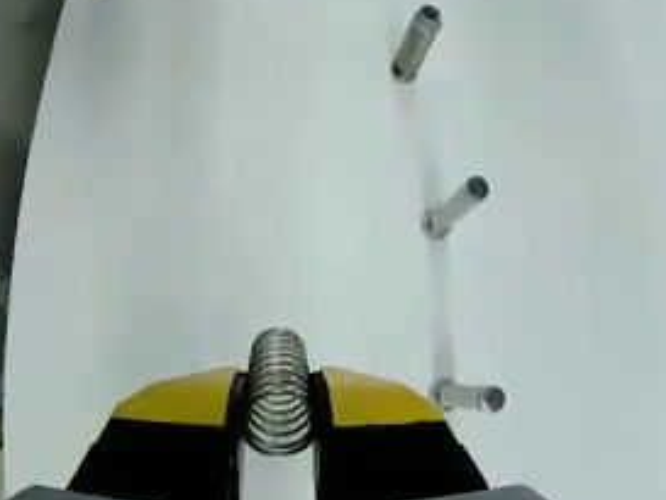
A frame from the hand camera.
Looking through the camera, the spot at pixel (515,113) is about 11.9 in away.
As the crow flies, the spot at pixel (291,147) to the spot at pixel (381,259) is 3.1 in.
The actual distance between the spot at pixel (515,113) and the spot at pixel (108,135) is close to 9.6 in.
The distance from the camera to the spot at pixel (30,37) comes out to 11.5 in.
